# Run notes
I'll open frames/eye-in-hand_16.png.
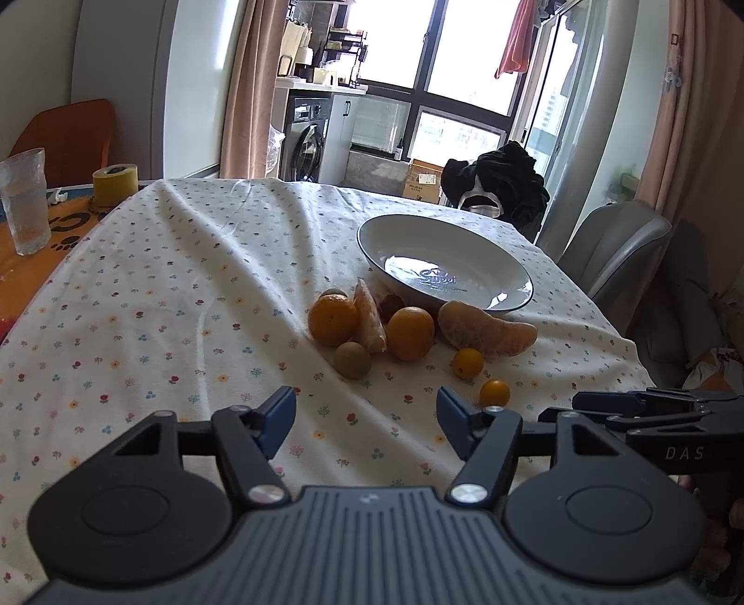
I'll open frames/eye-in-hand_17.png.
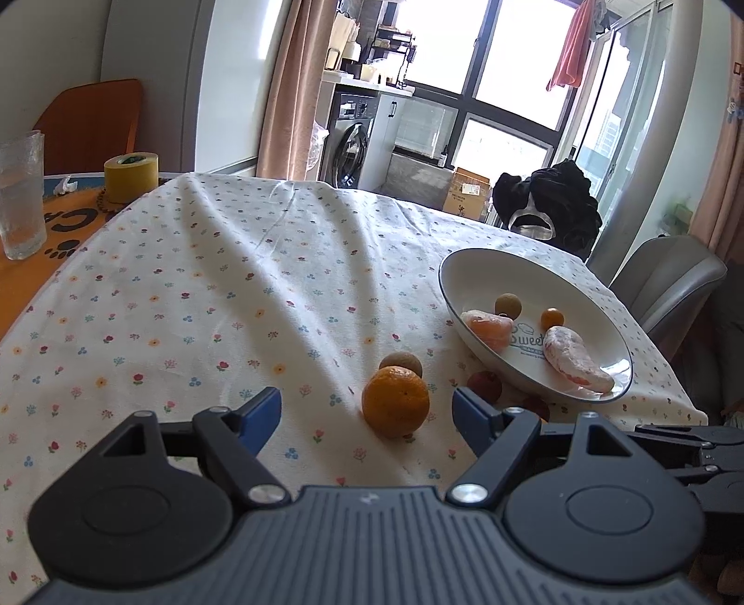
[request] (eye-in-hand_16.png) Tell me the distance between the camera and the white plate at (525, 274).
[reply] 37.6 cm
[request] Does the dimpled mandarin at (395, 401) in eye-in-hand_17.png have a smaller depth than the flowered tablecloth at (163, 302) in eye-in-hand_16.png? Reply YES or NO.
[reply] YES
